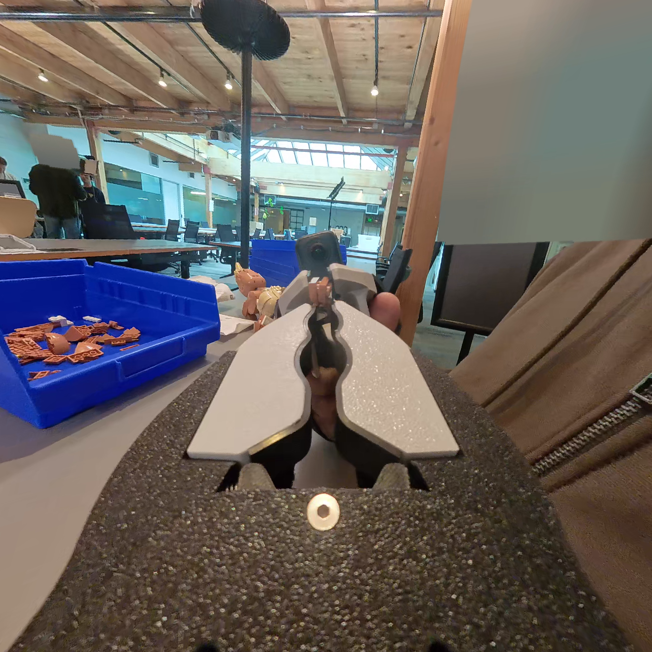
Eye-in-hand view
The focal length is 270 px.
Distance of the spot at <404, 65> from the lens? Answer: approx. 399.8 cm
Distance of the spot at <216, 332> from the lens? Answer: approx. 38.4 cm
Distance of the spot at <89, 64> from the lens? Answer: approx. 460.4 cm
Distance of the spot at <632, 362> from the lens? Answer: approx. 12.9 cm
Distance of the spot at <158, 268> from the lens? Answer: approx. 273.0 cm
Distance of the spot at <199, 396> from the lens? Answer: approx. 7.8 cm
